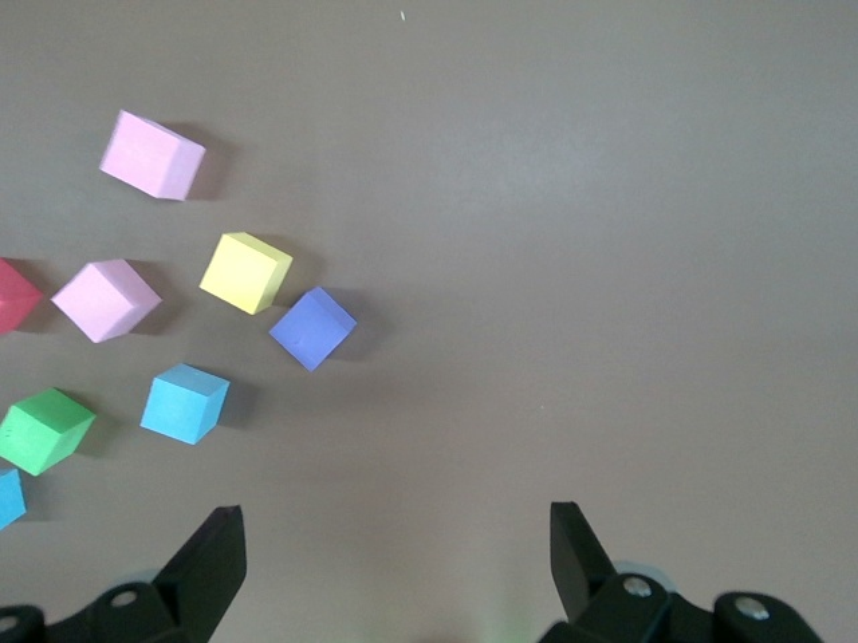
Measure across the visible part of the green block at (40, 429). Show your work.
True span ≈ 8.1 cm
Edge pixels: (9, 410), (73, 451)
Span in the image = sqrt((73 - 9)^2 + (451 - 410)^2) = 76 px
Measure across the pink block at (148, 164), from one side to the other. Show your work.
True span ≈ 6.3 cm
Edge pixels: (139, 187), (164, 128)
Span in the image = sqrt((164 - 139)^2 + (187 - 128)^2) = 64 px
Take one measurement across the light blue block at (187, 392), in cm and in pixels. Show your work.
True span ≈ 7.8 cm
Edge pixels: (173, 436), (196, 369)
Span in the image = sqrt((196 - 173)^2 + (436 - 369)^2) = 71 px
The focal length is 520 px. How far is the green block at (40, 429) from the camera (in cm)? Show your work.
Depth = focal length * true span / span in the image = 520 * 8.1 / 76 = 55.4 cm
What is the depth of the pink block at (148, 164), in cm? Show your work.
Depth = focal length * true span / span in the image = 520 * 6.3 / 64 = 51.2 cm
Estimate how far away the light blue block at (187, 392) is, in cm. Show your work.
Depth = focal length * true span / span in the image = 520 * 7.8 / 71 = 57.1 cm
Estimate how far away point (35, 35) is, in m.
0.539
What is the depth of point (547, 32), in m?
0.532
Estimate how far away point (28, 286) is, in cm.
58.4
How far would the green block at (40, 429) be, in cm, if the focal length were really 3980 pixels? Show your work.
Depth = focal length * true span / span in the image = 3980 * 8.1 / 76 = 424.2 cm
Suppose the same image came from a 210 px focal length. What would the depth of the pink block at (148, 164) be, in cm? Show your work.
Depth = focal length * true span / span in the image = 210 * 6.3 / 64 = 20.7 cm
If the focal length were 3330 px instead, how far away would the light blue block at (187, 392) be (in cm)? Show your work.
Depth = focal length * true span / span in the image = 3330 * 7.8 / 71 = 365.8 cm
